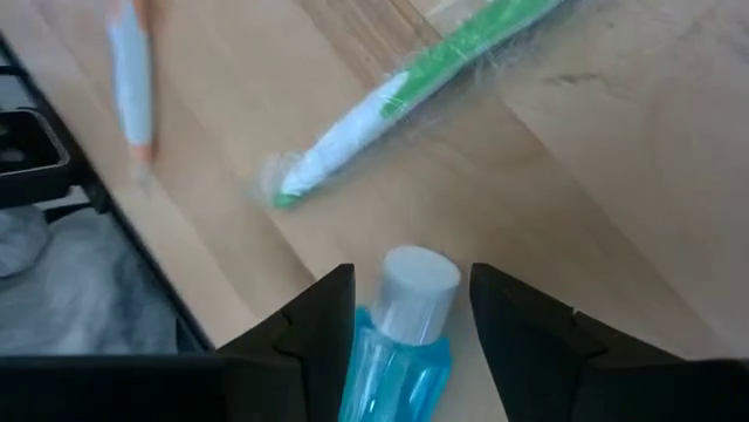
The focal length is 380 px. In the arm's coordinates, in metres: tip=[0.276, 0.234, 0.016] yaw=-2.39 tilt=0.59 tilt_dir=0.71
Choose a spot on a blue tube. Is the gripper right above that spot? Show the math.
Blue tube: at (398, 340)
Spot straight below the gripper: (426, 266)
Offset right in the image ≈ -0.004 m
Offset up in the image ≈ -0.023 m
Image right, in the arm's axes = (cos(yaw), sin(yaw)) = (cos(-2.39), sin(-2.39)) = (-0.731, -0.683)
Image up, in the arm's axes = (-sin(yaw), cos(yaw)) = (0.683, -0.731)
Move = offset right × image right + offset up × image up = -0.004 × (-0.731, -0.683) + (-0.023) × (0.683, -0.731) = (-0.013, 0.020) m
New position = tip + move = (0.276, 0.234) + (-0.013, 0.020) = (0.263, 0.254) m
Distance to move = √((-0.013)² + 0.020²) = 0.024 m
Lined up (within 0.02 m)? 0.024 ≥ 0.02, so no
